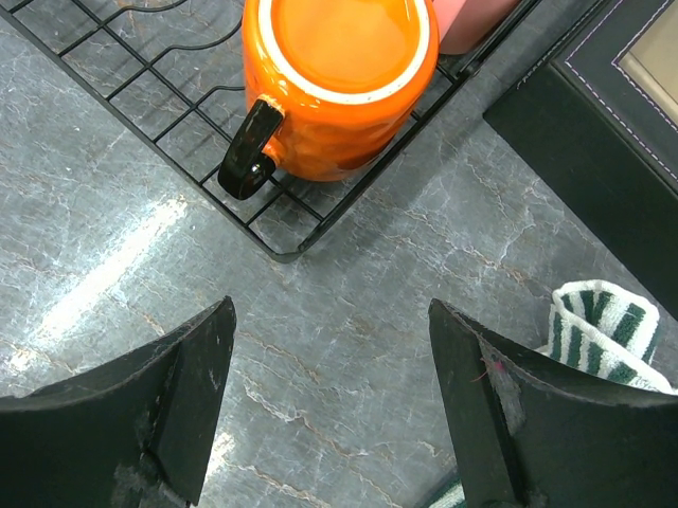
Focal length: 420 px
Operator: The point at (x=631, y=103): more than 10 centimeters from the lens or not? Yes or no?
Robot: Yes
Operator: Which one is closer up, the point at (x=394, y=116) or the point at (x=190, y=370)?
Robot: The point at (x=190, y=370)
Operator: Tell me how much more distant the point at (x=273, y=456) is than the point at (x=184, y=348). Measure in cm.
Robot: 15.1 centimeters
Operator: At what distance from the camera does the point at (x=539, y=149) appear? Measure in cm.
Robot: 27.2 centimeters
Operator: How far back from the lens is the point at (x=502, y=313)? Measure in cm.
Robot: 28.0 centimeters
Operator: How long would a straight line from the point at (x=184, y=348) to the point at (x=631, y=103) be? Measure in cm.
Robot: 24.9 centimeters
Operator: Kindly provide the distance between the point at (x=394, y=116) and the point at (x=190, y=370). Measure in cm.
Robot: 12.7 centimeters
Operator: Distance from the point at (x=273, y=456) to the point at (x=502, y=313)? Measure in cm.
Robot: 17.5 centimeters
